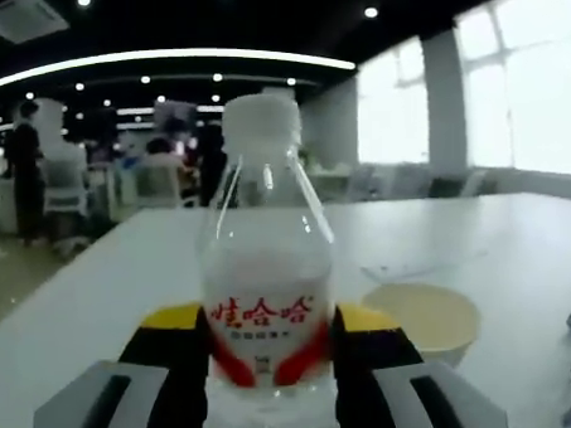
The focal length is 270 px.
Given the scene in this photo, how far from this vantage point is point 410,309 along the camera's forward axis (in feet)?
0.437

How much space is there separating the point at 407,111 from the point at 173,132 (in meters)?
3.074

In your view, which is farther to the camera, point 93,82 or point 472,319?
point 93,82

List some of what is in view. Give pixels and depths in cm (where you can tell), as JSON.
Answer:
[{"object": "cream bowl", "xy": [417, 319], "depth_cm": 12.6}, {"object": "water bottle", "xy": [266, 298]}]

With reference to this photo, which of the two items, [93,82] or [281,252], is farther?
[93,82]

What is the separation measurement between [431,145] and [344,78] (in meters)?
2.609

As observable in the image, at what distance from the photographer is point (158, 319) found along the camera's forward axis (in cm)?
9.2

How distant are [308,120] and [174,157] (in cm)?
485.5

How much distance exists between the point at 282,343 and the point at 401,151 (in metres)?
3.870

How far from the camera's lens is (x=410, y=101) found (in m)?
3.138

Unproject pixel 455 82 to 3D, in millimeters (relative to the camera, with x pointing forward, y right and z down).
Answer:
(2290, 1946, -1409)

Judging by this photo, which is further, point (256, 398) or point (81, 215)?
point (81, 215)

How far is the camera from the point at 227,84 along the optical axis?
16.787ft

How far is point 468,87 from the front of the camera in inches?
85.70

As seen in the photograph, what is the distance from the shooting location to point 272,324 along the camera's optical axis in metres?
0.084

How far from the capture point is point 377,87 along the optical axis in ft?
12.375

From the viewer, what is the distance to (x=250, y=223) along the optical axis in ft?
0.290

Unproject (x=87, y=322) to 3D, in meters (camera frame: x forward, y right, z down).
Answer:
(0.193, -0.189, 0.112)
